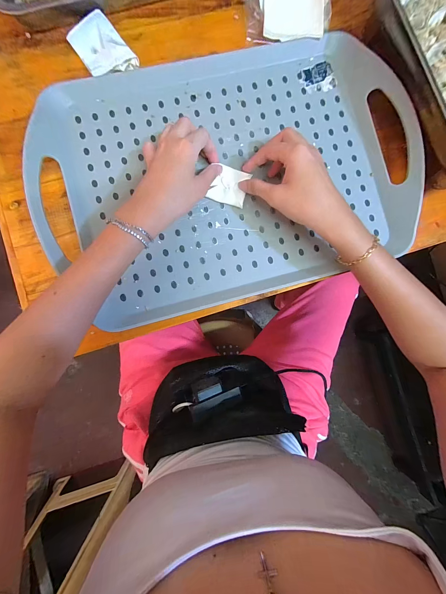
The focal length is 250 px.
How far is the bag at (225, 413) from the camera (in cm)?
38.6
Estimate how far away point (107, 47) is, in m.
0.301
